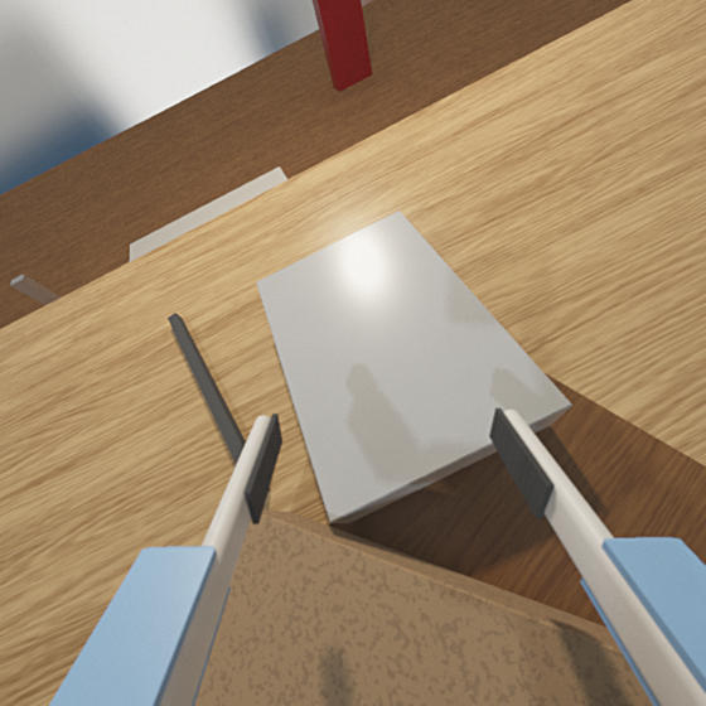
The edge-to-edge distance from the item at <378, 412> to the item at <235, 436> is 4.5cm.
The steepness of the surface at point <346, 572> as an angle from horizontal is 0°.
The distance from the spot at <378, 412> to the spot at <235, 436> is 11.9cm.
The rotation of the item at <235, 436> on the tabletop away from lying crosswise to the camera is 53°.
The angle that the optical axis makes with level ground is 57°.
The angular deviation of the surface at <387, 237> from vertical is 90°.
